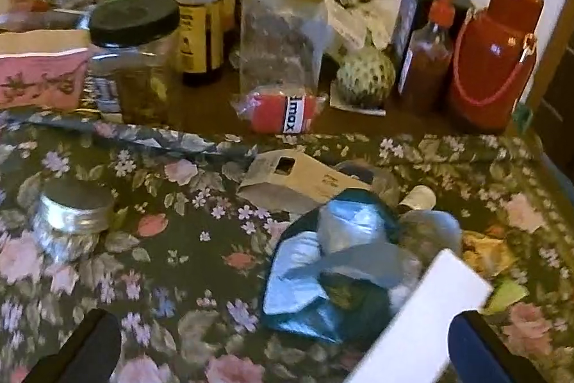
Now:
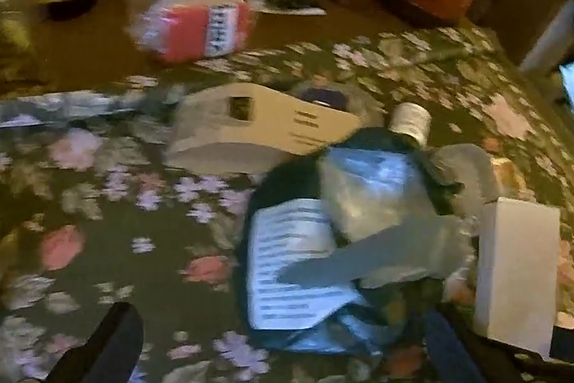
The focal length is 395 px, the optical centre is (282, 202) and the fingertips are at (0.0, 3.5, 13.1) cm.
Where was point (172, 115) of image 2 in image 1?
[250, 165]
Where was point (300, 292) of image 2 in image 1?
[292, 286]
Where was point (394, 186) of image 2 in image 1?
[367, 228]
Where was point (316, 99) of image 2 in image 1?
[351, 173]
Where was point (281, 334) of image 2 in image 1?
[279, 316]
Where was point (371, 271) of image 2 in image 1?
[327, 267]
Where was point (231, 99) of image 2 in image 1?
[282, 158]
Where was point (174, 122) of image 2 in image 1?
[249, 169]
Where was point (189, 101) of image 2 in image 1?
[258, 156]
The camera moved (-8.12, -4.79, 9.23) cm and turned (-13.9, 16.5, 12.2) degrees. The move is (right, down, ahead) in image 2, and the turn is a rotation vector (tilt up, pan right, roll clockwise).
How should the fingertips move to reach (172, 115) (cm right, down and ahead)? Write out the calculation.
Match in image 1: (250, 165)
Lens distortion: small
With the camera's turn undone = (250, 165) rotated by (13.9, -16.5, -12.2) degrees = (105, 80)
Shift in x = 105 - 172 = -67 px
Pixels from centre = 105 - 282 = -177 px
Depth = (focal length × move right - pixels from centre × move ahead) / shift = (395 × (-8.12) - (-177) × 9.23) / (-67) = (-3207.4 - (-1633.71)) / (-67) = -1573.69 / (-67) = 23.5 cm
Right of the camera ≈ -6.9 cm
Down from the camera ≈ -5.5 cm
Offset = (right, down, depth) - fingertips = (-6.9, -5.5, 23.5) - (0.0, 3.5, 13.1) = (-6.9, -9.0, 10.4) cm
Between the fingers? no
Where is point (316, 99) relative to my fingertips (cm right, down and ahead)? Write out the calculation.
Match in image 1: (351, 173)
Lens distortion: small
With the camera's turn undone = (351, 173) rotated by (13.9, -16.5, -12.2) degrees = (219, 71)
Shift in x = 219 - 316 = -97 px
Pixels from centre = 219 - 282 = -63 px
Depth = (focal length × move right - pixels from centre × move ahead) / shift = (395 × (-8.12) - (-63) × 9.23) / (-97) = (-3207.4 - (-581.49)) / (-97) = -2625.91 / (-97) = 27.1 cm
Right of the camera = (x - centre x) × depth / focal length = (316 - 282) × 27.1 / 395 = 2.3 cm
Down from the camera = (y - centre y) × depth / focal length = (99 - 202) × 27.1 / 395 = -7.1 cm
Offset = (right, down, depth) - fingertips = (2.3, -7.1, 27.1) - (0.0, 3.5, 13.1) = (2.3, -10.6, 14.0) cm
Between the fingers? no
